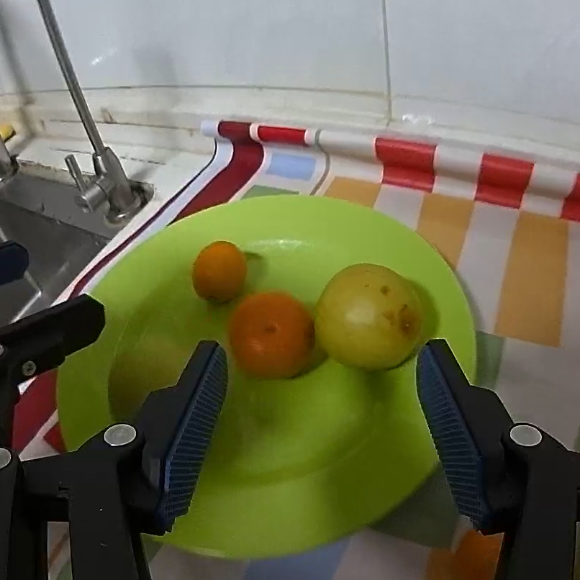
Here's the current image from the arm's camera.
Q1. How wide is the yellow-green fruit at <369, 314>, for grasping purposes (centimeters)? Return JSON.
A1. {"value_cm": 4.7}

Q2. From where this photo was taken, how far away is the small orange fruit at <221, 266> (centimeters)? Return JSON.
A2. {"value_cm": 24.0}

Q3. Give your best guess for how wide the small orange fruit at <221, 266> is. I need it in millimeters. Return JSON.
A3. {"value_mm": 30}

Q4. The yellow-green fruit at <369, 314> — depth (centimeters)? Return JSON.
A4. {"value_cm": 18.5}

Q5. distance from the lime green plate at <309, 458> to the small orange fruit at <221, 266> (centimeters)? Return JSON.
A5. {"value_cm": 11.4}

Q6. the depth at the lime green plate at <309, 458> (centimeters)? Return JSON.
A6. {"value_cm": 17.7}

